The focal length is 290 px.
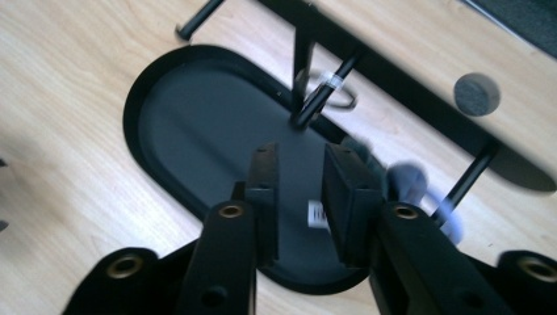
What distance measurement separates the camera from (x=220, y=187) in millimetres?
299

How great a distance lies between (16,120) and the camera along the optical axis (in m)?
0.321

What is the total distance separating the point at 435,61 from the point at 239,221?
336 millimetres

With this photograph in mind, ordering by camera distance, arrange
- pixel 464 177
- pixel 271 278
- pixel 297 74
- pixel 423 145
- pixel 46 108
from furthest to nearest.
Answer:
pixel 46 108 → pixel 423 145 → pixel 271 278 → pixel 297 74 → pixel 464 177

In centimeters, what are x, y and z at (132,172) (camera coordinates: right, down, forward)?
(-15.7, 1.6, 30.6)

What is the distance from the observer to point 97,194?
303 millimetres

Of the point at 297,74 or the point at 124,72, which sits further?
the point at 124,72

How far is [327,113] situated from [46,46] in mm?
340

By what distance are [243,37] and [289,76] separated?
73mm

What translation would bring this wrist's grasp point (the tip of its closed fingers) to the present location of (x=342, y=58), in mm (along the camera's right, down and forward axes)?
(20, -51, 17)

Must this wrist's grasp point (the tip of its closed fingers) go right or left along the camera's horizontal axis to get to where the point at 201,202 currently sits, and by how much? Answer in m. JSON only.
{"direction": "left", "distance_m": 0.088}

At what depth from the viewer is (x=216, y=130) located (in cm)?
30.8

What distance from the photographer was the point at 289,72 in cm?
32.0

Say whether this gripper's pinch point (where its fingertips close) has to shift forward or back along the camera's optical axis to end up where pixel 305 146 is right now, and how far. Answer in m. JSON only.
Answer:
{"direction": "forward", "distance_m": 0.190}

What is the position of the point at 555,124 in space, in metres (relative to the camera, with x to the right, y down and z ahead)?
(0.295, -0.035, 0.302)

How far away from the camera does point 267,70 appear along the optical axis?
12.67 inches

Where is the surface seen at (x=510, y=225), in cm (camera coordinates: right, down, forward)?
(23.4, 6.8, 28.6)

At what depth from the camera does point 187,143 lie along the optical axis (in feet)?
1.008

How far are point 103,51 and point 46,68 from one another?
6.8cm

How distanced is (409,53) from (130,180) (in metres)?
0.338

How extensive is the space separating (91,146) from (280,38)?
243 millimetres

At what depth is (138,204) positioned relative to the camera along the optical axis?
30.0cm

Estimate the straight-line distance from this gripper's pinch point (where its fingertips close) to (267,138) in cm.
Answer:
19.6

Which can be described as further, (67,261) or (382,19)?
(382,19)

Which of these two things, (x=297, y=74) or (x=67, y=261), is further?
(x=67, y=261)

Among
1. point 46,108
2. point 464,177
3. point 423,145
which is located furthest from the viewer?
point 46,108

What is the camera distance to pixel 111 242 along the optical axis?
11.57 inches
